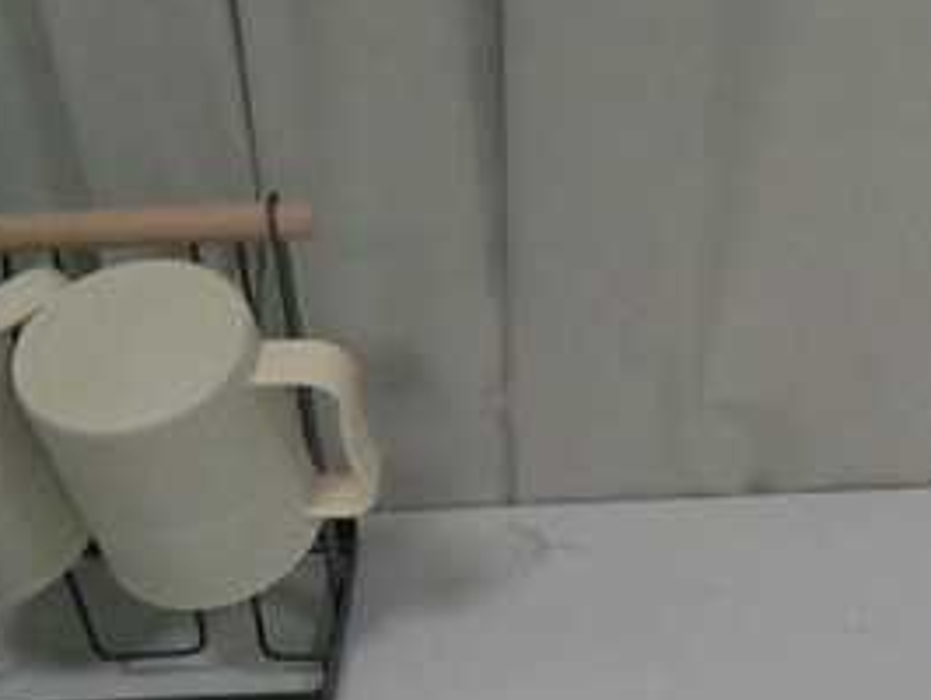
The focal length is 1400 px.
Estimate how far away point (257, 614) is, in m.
0.514
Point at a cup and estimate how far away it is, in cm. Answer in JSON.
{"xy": [152, 386], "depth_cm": 42.5}
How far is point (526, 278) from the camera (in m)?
0.572
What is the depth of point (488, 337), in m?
0.593
